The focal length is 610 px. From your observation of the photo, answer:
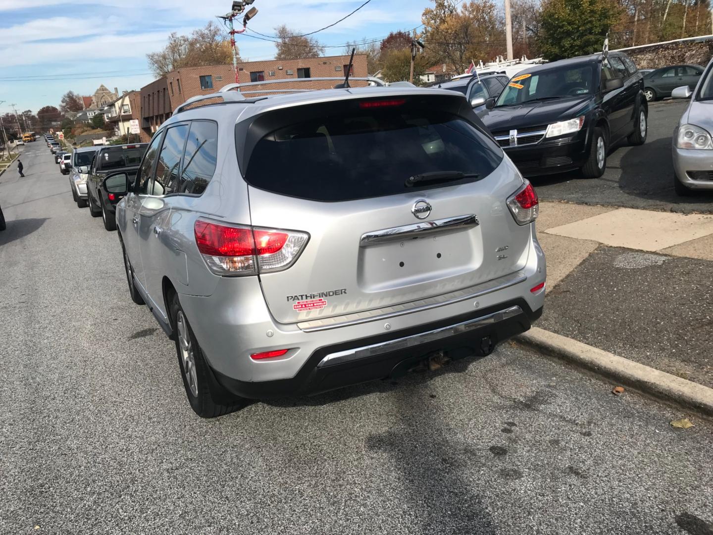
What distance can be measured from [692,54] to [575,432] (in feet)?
124

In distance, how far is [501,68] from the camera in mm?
26625

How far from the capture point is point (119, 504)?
10.1ft

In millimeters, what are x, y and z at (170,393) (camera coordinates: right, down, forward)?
(-1329, 895, 4352)

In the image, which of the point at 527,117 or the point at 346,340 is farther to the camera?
the point at 527,117

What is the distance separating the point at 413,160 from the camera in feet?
10.7

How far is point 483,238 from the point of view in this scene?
3.33 metres

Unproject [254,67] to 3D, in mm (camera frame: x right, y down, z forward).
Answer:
(-11442, -22523, 68625)

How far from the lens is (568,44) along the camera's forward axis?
39.5m

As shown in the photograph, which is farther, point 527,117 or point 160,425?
point 527,117

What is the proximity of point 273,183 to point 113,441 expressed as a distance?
197 cm

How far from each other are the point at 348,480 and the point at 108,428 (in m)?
1.73

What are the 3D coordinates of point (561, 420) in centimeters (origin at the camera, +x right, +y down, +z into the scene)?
(119, 89, 354)

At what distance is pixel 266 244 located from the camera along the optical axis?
2.90m

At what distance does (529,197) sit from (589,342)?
141cm

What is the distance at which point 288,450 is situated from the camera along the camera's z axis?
3.47 m

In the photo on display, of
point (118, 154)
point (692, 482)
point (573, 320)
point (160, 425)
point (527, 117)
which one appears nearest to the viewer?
point (692, 482)

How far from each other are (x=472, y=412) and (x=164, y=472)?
5.96 feet

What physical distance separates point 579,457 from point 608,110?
8038mm

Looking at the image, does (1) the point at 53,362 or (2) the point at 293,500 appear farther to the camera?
(1) the point at 53,362

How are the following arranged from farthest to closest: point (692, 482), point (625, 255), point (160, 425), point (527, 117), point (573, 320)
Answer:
point (527, 117) > point (625, 255) > point (573, 320) > point (160, 425) > point (692, 482)

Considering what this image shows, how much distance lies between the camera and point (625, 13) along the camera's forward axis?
55625 millimetres

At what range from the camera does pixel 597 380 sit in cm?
401
